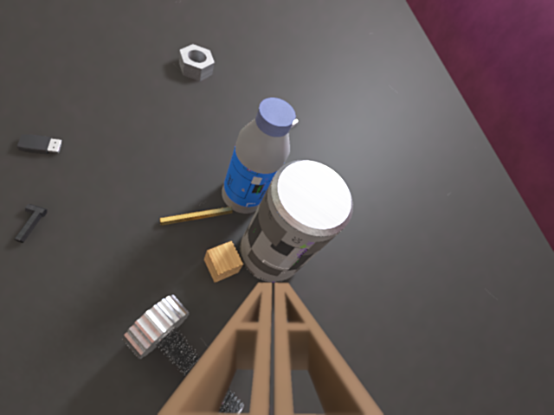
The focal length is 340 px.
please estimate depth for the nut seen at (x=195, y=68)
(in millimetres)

426

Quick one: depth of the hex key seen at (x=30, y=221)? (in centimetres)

29.3

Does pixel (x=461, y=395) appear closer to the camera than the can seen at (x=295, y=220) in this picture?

no

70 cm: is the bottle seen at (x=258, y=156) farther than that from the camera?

no

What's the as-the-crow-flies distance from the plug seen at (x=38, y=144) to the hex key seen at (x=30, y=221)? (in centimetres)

8.3

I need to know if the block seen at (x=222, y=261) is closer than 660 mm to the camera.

yes

